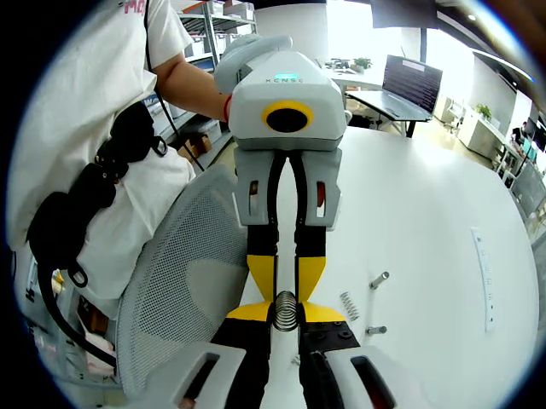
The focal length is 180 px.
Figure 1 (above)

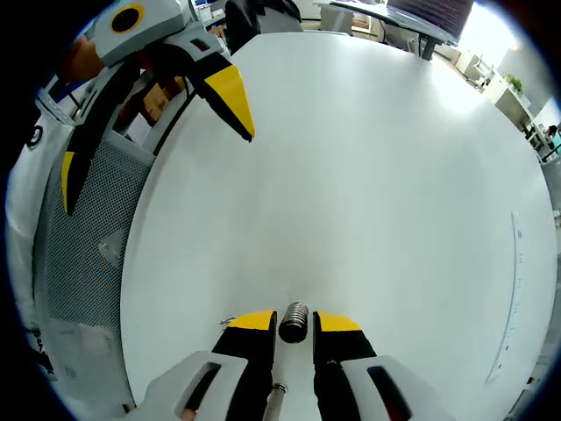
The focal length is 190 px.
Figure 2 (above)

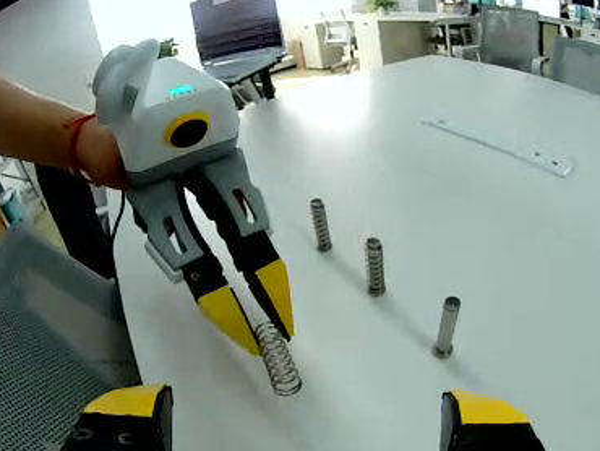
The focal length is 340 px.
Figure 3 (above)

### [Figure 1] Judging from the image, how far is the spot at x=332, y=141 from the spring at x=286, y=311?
approx 111 millimetres

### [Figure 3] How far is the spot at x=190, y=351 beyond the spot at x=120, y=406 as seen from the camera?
That's about 168 millimetres.

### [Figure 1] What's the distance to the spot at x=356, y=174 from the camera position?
That's 442 millimetres.

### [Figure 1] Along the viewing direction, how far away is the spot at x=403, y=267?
Approximately 282 millimetres.

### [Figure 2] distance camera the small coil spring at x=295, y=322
Maybe 91 millimetres.

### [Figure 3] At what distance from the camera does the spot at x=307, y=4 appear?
4164 millimetres.

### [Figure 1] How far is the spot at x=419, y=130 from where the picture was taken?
I'd estimate 2105 millimetres.

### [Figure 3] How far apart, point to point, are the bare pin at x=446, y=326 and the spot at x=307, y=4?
It comes to 5098 millimetres.

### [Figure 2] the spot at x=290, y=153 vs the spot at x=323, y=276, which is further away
The spot at x=290, y=153, it's more distant.

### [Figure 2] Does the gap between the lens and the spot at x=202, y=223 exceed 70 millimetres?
Yes.

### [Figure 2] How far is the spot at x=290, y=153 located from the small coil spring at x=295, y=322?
Estimated: 152 millimetres.

